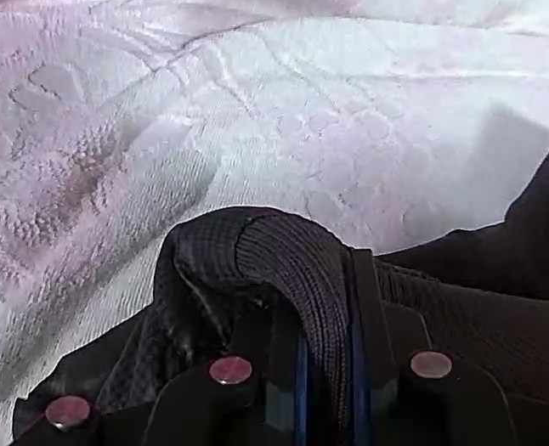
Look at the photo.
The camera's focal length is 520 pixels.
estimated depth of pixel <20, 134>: 23 centimetres.
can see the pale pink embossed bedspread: Yes.
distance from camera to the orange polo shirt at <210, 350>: Not in this picture.
